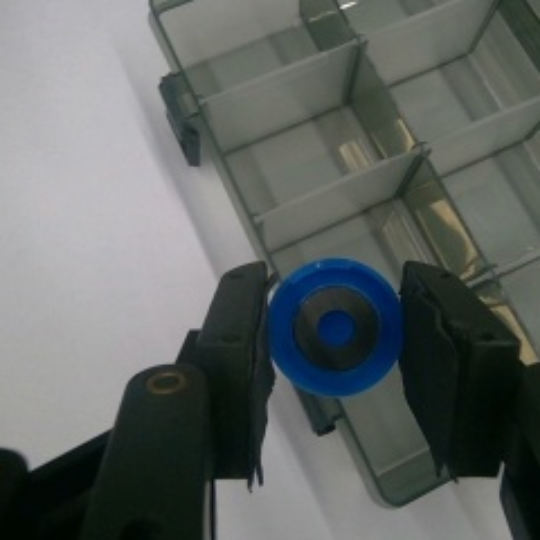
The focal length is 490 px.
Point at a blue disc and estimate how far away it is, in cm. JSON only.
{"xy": [329, 275], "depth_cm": 9.4}
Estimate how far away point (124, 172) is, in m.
0.21
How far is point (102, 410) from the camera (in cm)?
18.6
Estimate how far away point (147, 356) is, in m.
0.19
